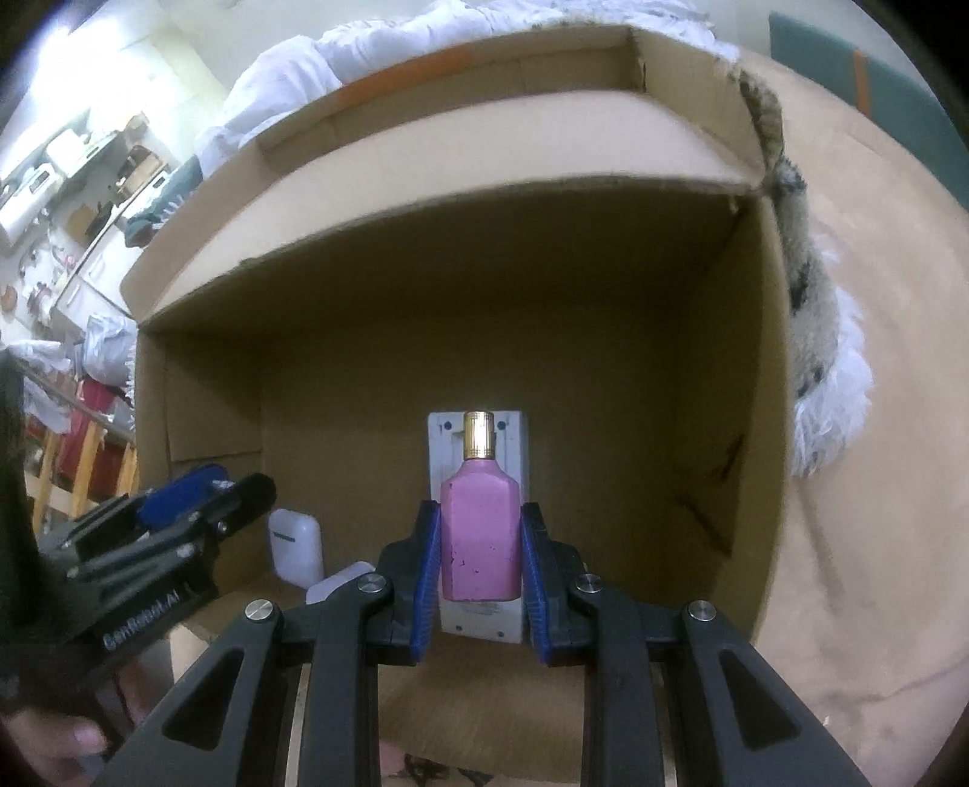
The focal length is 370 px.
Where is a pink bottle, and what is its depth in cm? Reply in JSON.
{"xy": [479, 498], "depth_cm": 10.8}
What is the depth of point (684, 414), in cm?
15.2
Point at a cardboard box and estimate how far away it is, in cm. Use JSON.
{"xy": [576, 178], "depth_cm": 7.1}
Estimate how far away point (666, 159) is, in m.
0.070
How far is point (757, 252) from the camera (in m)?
0.064
